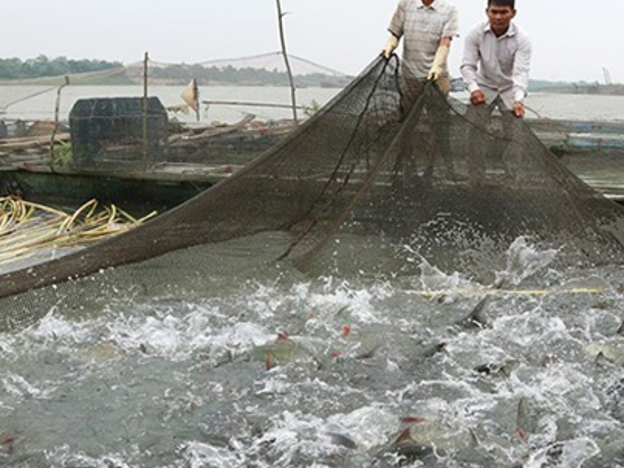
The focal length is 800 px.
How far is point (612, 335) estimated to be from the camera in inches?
182

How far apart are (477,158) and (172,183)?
3.40 metres

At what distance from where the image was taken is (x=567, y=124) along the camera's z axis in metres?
8.47

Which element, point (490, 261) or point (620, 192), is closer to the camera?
point (490, 261)

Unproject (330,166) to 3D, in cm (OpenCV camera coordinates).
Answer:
(12, -46, 540)

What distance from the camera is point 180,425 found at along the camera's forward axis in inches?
139

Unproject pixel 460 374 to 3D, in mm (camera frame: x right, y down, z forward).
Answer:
(758, 716, 4083)

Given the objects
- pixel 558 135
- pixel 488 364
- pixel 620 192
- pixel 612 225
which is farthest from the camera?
pixel 558 135

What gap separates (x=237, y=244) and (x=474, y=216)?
1.64 m

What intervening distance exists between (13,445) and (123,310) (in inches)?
56.6

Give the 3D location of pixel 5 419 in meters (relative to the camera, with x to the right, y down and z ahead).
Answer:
(-1.38, 0.83, 3.53)

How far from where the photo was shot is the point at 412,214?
5.53 m

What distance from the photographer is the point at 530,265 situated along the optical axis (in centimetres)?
536

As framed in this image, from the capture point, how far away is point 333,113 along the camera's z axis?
532 centimetres

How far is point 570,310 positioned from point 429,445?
202 cm

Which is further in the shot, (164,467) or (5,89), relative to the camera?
(5,89)

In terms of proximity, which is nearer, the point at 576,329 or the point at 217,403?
the point at 217,403

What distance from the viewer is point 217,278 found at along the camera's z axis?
505cm

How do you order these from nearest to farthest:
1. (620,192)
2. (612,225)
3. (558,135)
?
(612,225), (620,192), (558,135)

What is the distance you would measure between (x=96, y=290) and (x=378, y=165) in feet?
6.68

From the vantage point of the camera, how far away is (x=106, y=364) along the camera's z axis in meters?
4.11

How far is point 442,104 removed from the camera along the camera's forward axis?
5328 mm

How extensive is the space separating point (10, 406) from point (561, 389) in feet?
8.63
